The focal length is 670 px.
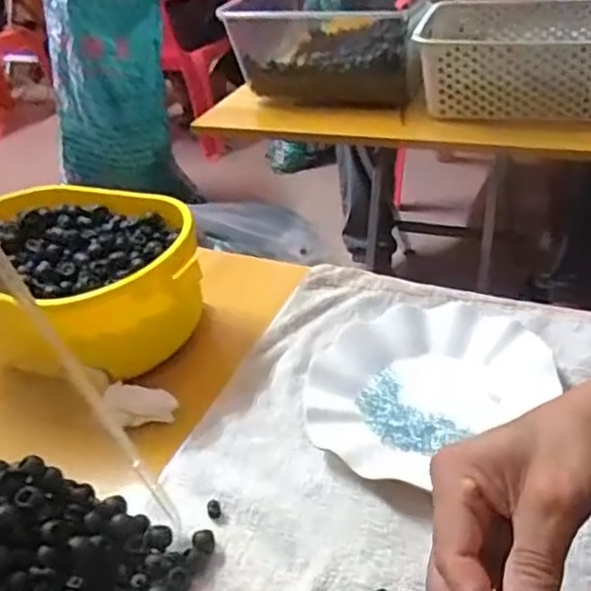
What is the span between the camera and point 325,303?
62.2 centimetres

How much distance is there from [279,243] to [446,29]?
644mm

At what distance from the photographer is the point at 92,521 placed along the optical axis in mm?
414

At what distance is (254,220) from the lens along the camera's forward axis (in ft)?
5.034

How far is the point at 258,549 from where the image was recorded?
426 mm

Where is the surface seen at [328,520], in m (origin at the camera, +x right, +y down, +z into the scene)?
(0.022, 0.147, 0.433)

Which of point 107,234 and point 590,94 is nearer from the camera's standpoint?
point 107,234

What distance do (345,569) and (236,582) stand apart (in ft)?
0.218

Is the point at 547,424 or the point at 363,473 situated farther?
the point at 363,473

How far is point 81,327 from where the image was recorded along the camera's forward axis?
0.516 m

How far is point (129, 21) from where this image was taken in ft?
5.152

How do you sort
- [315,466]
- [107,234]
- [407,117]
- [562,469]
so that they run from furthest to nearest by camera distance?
[407,117], [107,234], [315,466], [562,469]

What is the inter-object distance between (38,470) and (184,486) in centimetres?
9.9

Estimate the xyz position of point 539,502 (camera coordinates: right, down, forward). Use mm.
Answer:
(109, 92, 285)

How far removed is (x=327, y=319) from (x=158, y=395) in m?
0.160

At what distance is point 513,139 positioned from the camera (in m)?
0.888

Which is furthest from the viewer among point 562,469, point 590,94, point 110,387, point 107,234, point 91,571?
point 590,94

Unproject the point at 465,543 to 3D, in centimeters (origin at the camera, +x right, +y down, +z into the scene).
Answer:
(7.6, 11.1, 28.9)

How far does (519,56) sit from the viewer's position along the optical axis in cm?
85.3

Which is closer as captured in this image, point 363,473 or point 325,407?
point 363,473

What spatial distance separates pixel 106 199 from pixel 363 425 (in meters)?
0.331

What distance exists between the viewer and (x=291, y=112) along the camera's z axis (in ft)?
3.456

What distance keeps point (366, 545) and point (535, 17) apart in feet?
2.935
